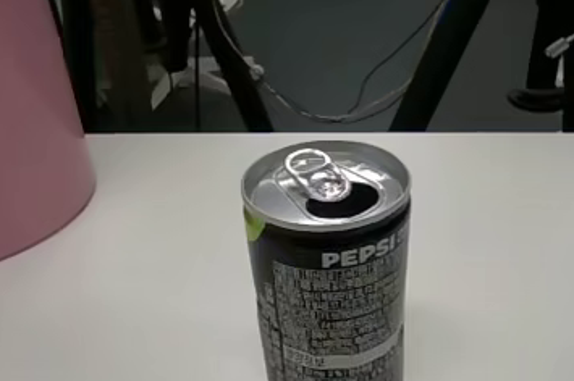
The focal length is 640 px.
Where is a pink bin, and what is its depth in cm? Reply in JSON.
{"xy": [5, 52], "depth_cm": 29.8}
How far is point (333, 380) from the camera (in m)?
0.211
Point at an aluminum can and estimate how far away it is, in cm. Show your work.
Location: (329, 317)
Edge pixels: (256, 297), (405, 297)
Size in pixels = 405 − 256 = 149 px
True size ≈ 4.9 cm
Depth = focal length × true size ÷ size in pixels = 640 × 4.9 ÷ 149 = 21.0 cm
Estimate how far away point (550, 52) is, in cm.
64.7
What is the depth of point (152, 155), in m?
0.432
